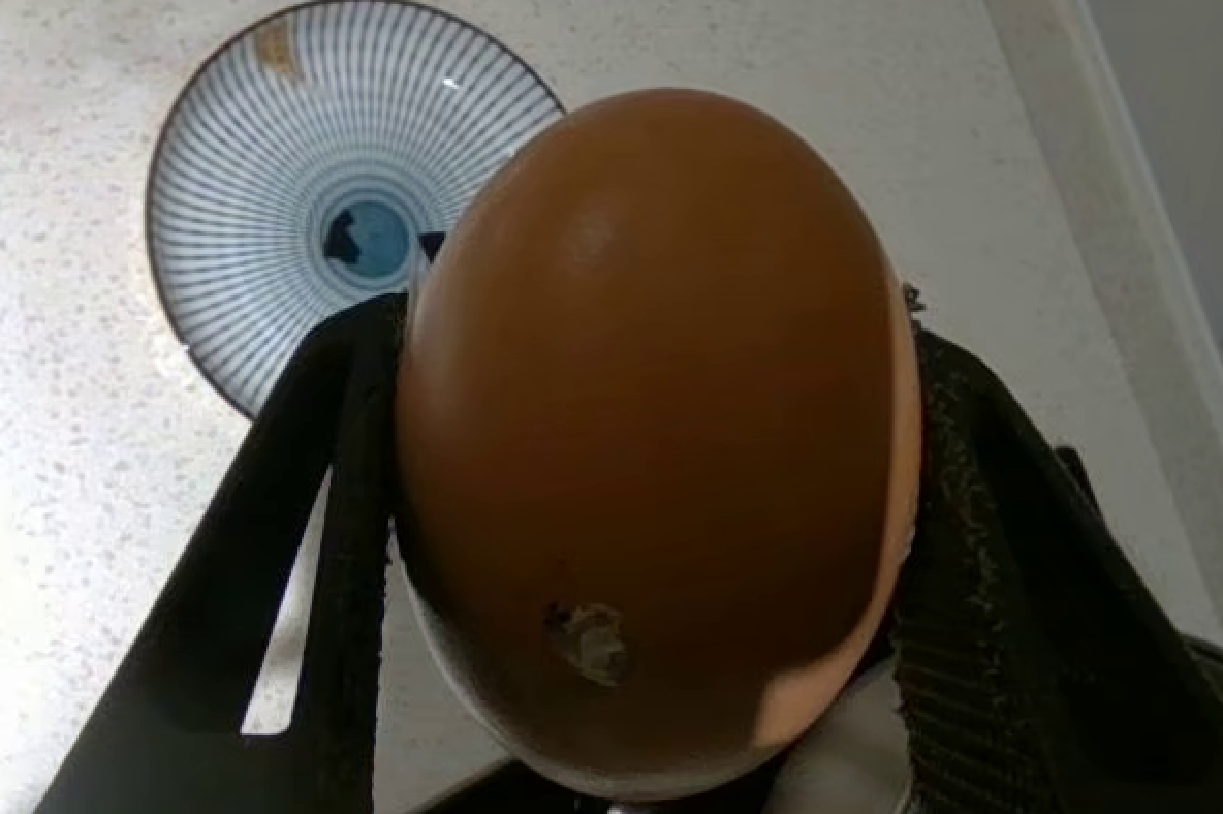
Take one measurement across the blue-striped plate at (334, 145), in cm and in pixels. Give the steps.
Real span: about 15.2 cm
Edge pixels: (167, 313), (459, 21)
Span in pixels = sqrt((459 - 167)^2 + (313 - 21)^2) = 413 px
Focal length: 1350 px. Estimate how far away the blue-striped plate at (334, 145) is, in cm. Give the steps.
Distance from the camera = focal length * real span / span in pixels = 1350 * 15.2 / 413 = 49.7 cm
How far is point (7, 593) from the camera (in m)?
0.457
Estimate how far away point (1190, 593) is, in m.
0.630
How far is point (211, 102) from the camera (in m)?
0.475
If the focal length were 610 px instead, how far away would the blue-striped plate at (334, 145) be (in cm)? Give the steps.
Distance from the camera = focal length * real span / span in pixels = 610 * 15.2 / 413 = 22.5 cm
